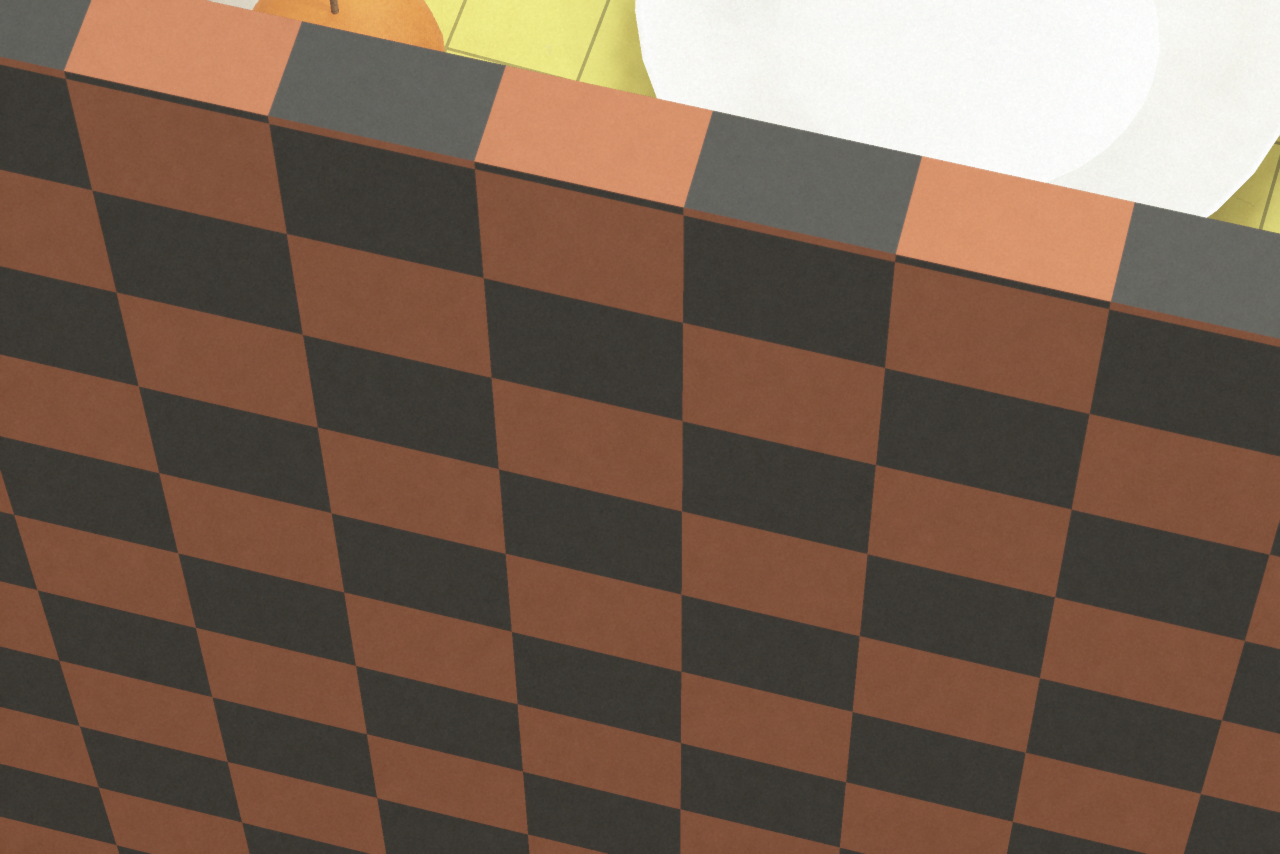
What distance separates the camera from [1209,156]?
1.306 metres

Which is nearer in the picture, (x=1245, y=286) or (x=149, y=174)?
(x=1245, y=286)

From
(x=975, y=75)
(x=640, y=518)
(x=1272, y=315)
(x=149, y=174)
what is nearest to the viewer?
(x=1272, y=315)

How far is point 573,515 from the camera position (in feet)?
2.640

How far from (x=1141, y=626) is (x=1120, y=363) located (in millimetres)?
98

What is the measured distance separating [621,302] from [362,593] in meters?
0.158

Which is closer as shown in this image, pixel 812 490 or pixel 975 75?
pixel 812 490

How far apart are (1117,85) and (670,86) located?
147 millimetres

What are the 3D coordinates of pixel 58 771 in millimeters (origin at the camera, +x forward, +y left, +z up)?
(1000, 142, -84)

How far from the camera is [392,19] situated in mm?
1284

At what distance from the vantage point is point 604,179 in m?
0.694

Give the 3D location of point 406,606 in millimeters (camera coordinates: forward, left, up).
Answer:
(863, 49, -38)

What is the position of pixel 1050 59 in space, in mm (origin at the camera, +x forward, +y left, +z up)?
(1339, -134, 120)

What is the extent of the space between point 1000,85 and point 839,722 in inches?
20.22

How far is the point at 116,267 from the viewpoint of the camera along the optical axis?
764 millimetres

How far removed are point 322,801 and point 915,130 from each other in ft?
1.417

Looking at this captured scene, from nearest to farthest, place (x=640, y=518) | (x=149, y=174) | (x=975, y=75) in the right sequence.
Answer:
(x=149, y=174), (x=640, y=518), (x=975, y=75)

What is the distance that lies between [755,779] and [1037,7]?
0.514 meters

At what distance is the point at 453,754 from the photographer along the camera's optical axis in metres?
0.926

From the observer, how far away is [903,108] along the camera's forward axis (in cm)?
133.1

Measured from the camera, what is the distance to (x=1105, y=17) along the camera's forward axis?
1347 millimetres

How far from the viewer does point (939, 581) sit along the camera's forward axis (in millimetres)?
788
